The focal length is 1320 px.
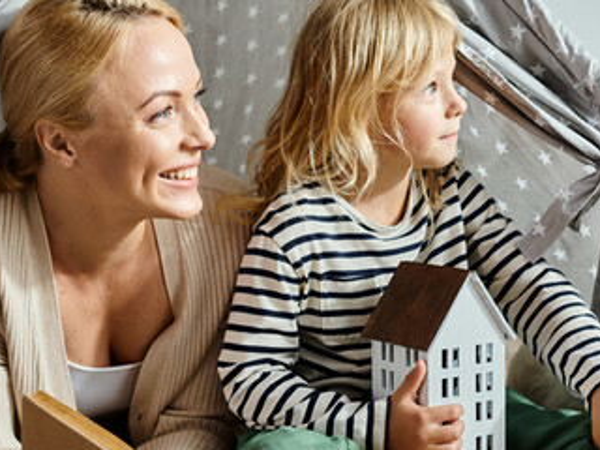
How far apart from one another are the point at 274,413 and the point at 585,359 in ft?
0.89

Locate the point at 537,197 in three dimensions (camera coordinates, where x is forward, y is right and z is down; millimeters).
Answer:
(1439, 262, -30)

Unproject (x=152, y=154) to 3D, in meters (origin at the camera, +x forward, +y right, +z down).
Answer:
(1.09, -0.12, -0.06)

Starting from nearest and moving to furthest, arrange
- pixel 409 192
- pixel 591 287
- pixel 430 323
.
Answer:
1. pixel 430 323
2. pixel 409 192
3. pixel 591 287

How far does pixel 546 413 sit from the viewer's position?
3.89 feet

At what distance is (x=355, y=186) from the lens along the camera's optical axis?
3.79ft

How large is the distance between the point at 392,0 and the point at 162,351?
370mm

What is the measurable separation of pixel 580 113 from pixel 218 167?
1.31 feet

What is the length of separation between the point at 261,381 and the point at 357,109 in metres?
0.24

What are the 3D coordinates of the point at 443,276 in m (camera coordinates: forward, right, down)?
(1.02, 0.11, 0.04)

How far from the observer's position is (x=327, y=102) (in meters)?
1.13

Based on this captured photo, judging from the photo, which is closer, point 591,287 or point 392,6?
point 392,6

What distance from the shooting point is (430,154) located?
113 cm

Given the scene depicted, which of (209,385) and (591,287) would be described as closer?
(209,385)

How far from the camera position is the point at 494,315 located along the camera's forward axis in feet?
3.42

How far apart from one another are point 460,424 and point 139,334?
335 mm

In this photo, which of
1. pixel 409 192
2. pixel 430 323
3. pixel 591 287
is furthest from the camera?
pixel 591 287

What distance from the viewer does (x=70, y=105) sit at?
1089 mm

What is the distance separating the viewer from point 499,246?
1220 millimetres

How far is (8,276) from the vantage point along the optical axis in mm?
1146

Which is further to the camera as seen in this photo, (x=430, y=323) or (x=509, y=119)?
(x=509, y=119)

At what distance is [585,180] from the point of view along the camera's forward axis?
4.09ft

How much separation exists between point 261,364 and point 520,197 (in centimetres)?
47
